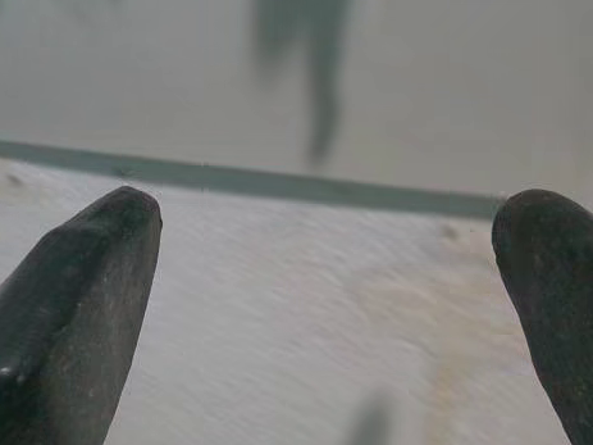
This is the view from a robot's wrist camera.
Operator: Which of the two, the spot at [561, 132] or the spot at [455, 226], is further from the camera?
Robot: The spot at [455, 226] is the farther one.
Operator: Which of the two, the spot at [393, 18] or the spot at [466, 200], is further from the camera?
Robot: The spot at [466, 200] is the farther one.
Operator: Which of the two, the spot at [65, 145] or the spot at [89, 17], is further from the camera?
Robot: The spot at [65, 145] is the farther one.
